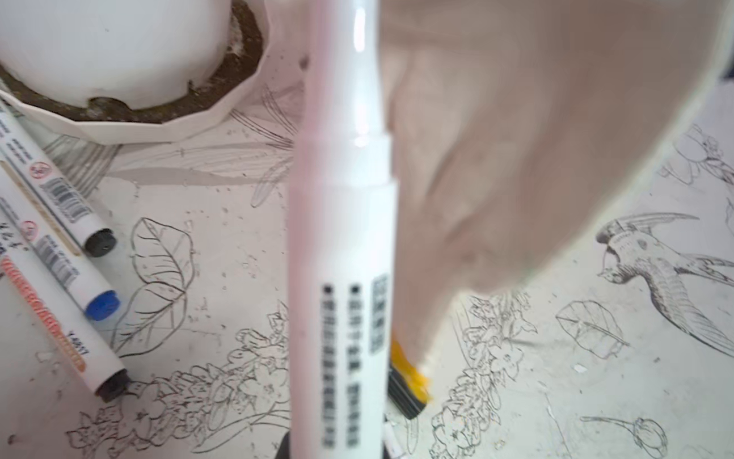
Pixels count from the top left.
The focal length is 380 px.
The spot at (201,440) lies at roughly 0.155 m from the camera.
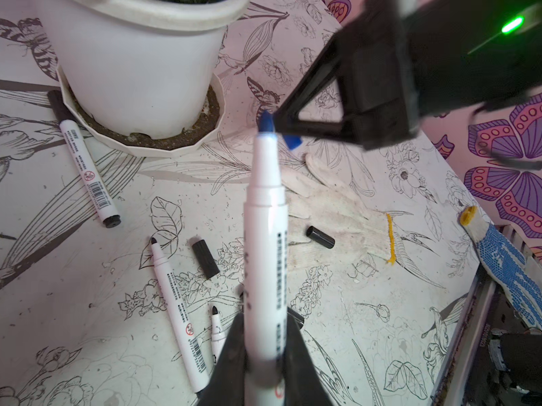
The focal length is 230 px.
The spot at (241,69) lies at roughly 0.347 m from the camera.
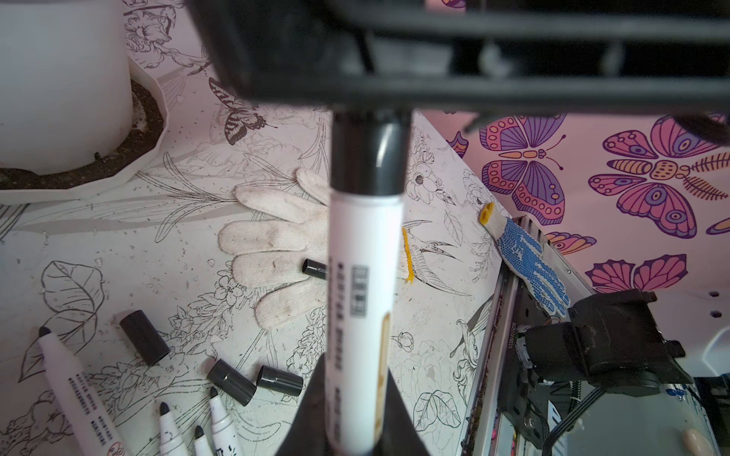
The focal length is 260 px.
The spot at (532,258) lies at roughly 0.485 m from the camera.
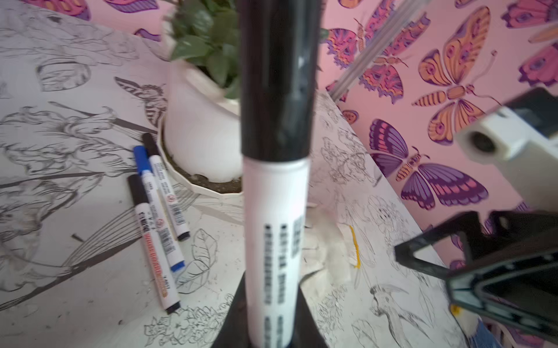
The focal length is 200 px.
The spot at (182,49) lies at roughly 0.113 m from the camera.
